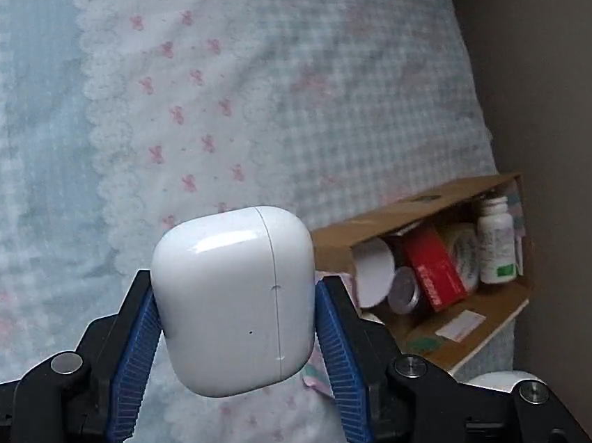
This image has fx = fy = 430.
[request] Locate the small white case near (230, 277) first; is the cardboard box near (447, 204) on its left or right side in the image?
[reply] right
[request] How does the small white case near (230, 277) compare with the cardboard box near (447, 204) in distance from the camera? Answer farther or closer.
[reply] closer
[request] Is a finger opening of 0.1m too small for the small white case near (230, 277)?
[reply] no
